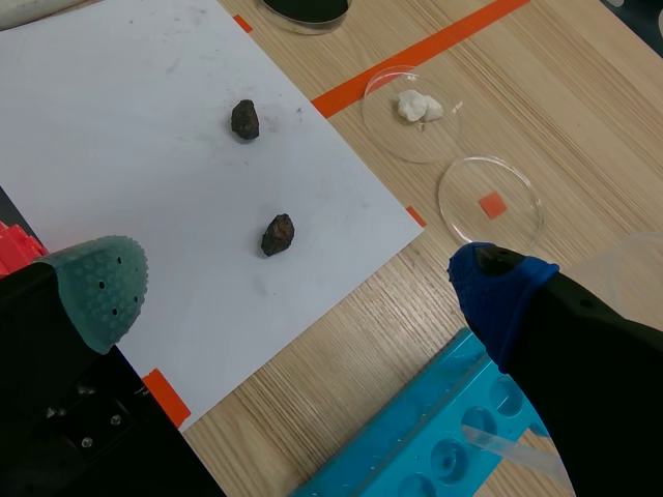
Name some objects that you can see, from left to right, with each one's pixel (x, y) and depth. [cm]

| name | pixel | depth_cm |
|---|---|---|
| red plastic object | [18, 249] | 21.8 |
| white paper sheet | [162, 124] | 29.3 |
| dark brown rock | [244, 118] | 29.0 |
| clear petri dish | [278, 19] | 34.3 |
| dark brown rock | [279, 235] | 26.4 |
| white cotton ball | [412, 105] | 32.7 |
| blue plastic tube rack | [415, 445] | 21.9 |
| clear petri dish | [424, 143] | 33.1 |
| white cotton ball | [434, 111] | 33.3 |
| clear petri dish | [486, 199] | 32.4 |
| red plastic object | [493, 205] | 32.3 |

